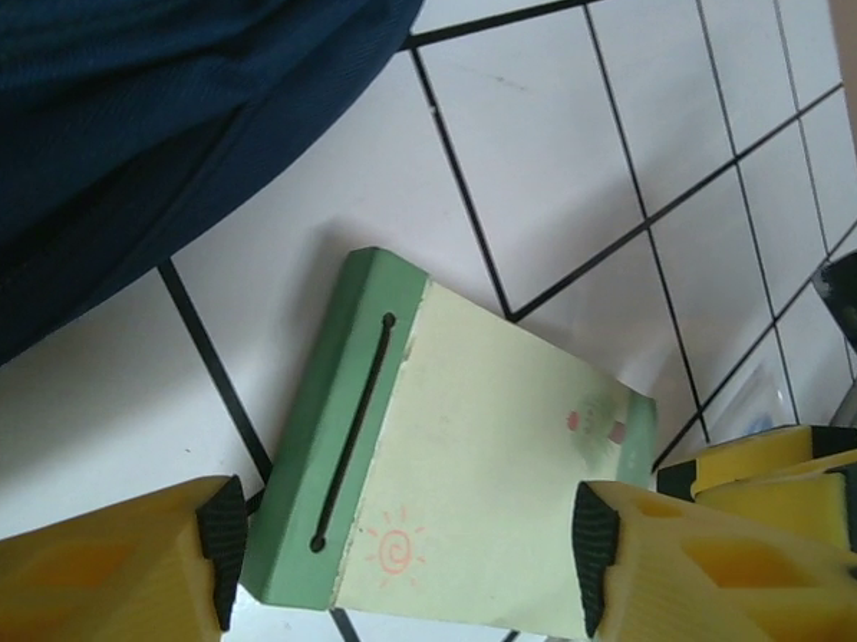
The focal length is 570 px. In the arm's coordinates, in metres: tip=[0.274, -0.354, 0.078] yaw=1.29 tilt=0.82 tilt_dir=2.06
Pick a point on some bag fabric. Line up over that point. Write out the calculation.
Bag fabric: pixel (131, 92)
Where the gripper would land: (251, 447)
Gap right in the picture ≈ -0.041 m
Gap up in the picture ≈ 0.065 m
Picture right, in the arm's axes = (cos(yaw), sin(yaw)) = (cos(1.29), sin(1.29)) = (0.277, 0.961)
Picture up, in the arm's axes = (-sin(yaw), cos(yaw)) = (-0.961, 0.277)
Move = gap right * picture right + gap up * picture up = -0.041 * (0.277, 0.961) + 0.065 * (-0.961, 0.277) = (-0.074, -0.021) m
Goal = tip + move = (0.274, -0.354) + (-0.074, -0.021) = (0.200, -0.375) m
Length of the move = sqrt((-0.074)^2 + (-0.021)^2) = 0.077 m
Already lined up (within 0.02 m)? 0.077 >= 0.02, so no
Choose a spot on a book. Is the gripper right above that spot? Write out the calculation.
Book: pixel (442, 437)
Where the gripper would land: (251, 447)
Gap right in the picture ≈ 0.053 m
Gap up in the picture ≈ -0.001 m
Picture right, in the arm's axes = (cos(yaw), sin(yaw)) = (cos(1.29), sin(1.29)) = (0.277, 0.961)
Picture up, in the arm's axes = (-sin(yaw), cos(yaw)) = (-0.961, 0.277)
Move = gap right * picture right + gap up * picture up = 0.053 * (0.277, 0.961) + (-0.001) * (-0.961, 0.277) = (0.016, 0.051) m
Goal = tip + move = (0.274, -0.354) + (0.016, 0.051) = (0.290, -0.303) m
Length of the move = sqrt(0.016^2 + 0.051^2) = 0.053 m
Lined up (within 0.02 m)? 0.053 >= 0.02, so no
